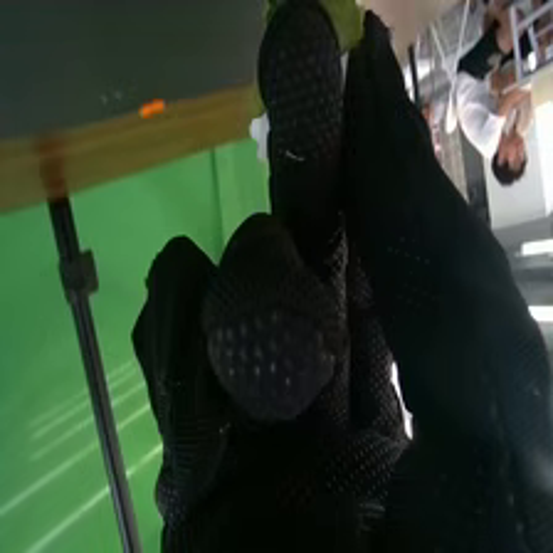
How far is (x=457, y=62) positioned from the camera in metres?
2.18

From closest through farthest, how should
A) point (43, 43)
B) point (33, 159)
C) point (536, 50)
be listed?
point (43, 43), point (33, 159), point (536, 50)

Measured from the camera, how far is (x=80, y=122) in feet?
0.75

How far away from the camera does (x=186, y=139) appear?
0.35m

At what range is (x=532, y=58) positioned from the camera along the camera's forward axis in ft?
6.48

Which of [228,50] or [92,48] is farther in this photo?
[228,50]

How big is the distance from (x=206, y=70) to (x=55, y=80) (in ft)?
0.37

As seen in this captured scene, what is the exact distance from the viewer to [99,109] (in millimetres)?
228

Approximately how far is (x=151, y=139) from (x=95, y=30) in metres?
0.15

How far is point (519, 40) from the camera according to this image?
6.506 feet

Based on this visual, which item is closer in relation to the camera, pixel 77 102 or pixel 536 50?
pixel 77 102

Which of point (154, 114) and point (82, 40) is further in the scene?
point (154, 114)

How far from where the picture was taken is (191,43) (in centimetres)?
21.5

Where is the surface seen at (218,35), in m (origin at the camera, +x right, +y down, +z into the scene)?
(-0.049, -0.108, 0.223)

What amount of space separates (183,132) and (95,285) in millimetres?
162

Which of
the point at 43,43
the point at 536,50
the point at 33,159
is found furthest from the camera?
the point at 536,50

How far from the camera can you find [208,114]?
0.33 meters

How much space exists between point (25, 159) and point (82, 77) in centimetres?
9.4

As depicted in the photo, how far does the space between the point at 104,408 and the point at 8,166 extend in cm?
19.2

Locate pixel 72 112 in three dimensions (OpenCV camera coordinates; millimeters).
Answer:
(-160, -71, 215)

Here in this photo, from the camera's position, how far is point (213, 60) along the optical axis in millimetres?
246

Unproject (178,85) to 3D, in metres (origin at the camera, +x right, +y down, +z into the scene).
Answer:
(-0.091, -0.097, 0.252)

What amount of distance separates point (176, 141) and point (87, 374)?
0.20 meters
